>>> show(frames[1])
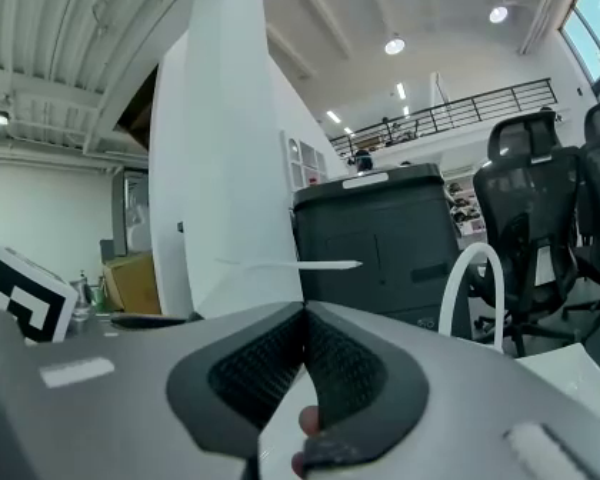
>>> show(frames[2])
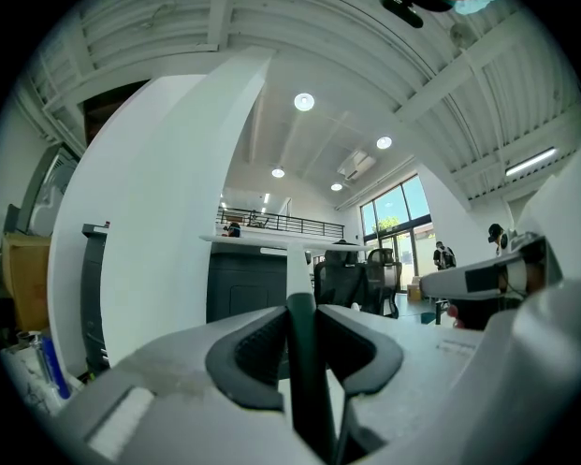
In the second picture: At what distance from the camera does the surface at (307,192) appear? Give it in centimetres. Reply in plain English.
The photo places the surface at (307,192) at a depth of 658.5 cm.
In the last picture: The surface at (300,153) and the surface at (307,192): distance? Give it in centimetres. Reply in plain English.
Measured point to point, the surface at (300,153) and the surface at (307,192) are 191.5 cm apart.
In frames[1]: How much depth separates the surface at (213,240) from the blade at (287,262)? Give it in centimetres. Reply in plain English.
Along the optical axis, the blade at (287,262) lies beyond the surface at (213,240) by 13.1 cm.
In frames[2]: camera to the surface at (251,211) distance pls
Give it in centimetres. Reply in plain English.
The z-distance from the camera to the surface at (251,211) is 595.6 cm.
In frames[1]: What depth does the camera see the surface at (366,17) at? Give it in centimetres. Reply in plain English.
The depth at the surface at (366,17) is 316.7 cm.
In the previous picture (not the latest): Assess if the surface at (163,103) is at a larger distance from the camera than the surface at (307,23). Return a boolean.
false
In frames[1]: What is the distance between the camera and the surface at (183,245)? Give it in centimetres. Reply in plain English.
The surface at (183,245) is at a depth of 126.8 cm.
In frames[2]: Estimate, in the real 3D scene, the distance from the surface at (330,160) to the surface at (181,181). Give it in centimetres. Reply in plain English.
The vector from the surface at (330,160) to the surface at (181,181) has a length of 595.4 cm.
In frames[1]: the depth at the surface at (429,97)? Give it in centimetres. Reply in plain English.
Seen from the camera, the surface at (429,97) lies at a depth of 430.8 cm.
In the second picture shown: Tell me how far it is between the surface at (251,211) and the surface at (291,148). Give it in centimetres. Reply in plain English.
The direct distance between the surface at (251,211) and the surface at (291,148) works out to 308.2 cm.
